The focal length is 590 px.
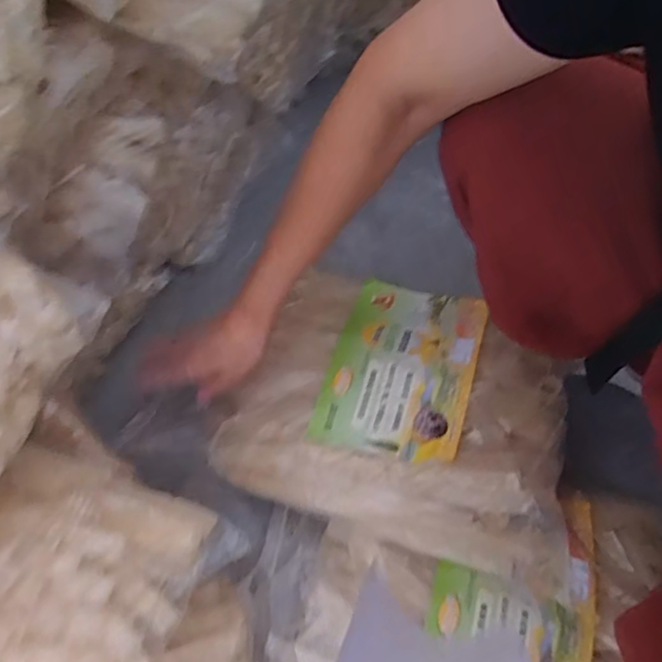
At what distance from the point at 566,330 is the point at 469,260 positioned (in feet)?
1.059

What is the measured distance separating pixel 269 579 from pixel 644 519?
0.366 metres

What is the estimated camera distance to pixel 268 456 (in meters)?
0.559

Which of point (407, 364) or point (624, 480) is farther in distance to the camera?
point (624, 480)

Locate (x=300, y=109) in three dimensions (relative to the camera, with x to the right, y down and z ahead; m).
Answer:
(-0.041, -0.296, 0.784)

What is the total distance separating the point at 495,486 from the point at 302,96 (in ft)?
1.812

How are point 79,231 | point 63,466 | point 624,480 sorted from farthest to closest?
1. point 624,480
2. point 79,231
3. point 63,466

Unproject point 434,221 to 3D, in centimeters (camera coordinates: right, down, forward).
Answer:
(14.1, -14.9, 80.5)

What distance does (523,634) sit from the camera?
0.500 metres

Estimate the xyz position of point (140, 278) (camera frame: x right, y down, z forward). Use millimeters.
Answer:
(-209, -57, 647)

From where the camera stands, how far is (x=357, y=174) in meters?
0.442

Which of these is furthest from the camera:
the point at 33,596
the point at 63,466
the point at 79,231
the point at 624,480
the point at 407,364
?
the point at 624,480

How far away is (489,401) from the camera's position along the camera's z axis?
55.2cm

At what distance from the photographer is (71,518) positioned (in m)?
0.433

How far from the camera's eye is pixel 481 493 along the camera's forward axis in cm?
49.7

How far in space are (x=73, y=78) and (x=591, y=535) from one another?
0.601 meters

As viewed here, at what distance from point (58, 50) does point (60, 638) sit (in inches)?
16.69

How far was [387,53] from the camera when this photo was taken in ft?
1.290

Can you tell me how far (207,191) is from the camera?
726mm

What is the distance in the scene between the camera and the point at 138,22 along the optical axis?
456 mm

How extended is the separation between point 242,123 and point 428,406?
1.390 feet

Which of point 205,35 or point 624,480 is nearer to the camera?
point 205,35

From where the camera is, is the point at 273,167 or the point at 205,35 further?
the point at 273,167
